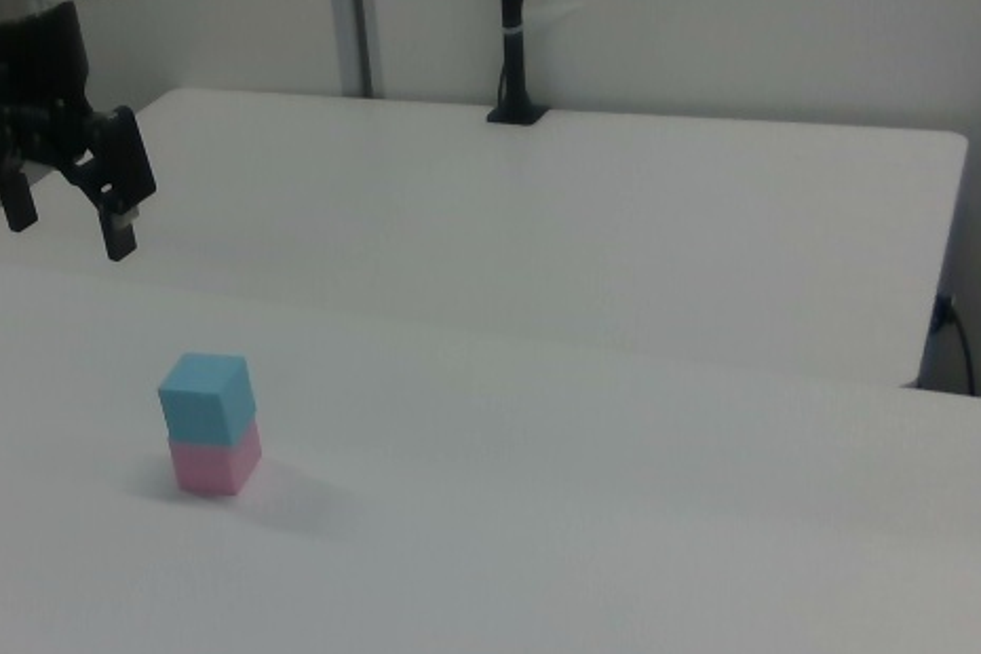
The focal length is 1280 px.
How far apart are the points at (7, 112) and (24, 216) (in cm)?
9.2
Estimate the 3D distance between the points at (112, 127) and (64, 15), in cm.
7.1
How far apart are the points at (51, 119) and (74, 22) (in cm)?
6.1
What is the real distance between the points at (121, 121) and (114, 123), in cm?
0.6
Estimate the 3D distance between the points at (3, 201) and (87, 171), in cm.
9.6
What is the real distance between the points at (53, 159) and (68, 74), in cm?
5.7
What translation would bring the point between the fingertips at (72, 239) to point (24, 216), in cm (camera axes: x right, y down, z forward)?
-3.7, -1.8, 1.6
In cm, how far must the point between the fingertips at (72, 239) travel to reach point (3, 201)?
5.5
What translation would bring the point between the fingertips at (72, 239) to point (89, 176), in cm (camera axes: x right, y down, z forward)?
2.3, -3.3, -6.4
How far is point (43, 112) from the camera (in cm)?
79.7
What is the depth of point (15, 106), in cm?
77.5
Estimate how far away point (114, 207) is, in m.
0.817
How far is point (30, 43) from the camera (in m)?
0.754
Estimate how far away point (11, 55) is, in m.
0.755
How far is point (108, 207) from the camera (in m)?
0.812
